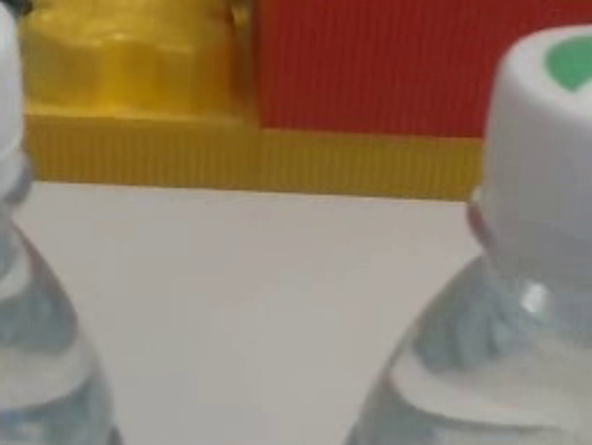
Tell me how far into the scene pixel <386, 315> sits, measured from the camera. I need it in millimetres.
approximately 453 mm

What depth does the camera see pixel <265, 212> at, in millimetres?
approximately 506 mm

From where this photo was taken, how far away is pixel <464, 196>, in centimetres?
approximately 82.9 cm

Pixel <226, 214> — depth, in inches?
approximately 19.8 in

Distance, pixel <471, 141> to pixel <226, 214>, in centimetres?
approximately 33.7 cm

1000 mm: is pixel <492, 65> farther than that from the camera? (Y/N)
N

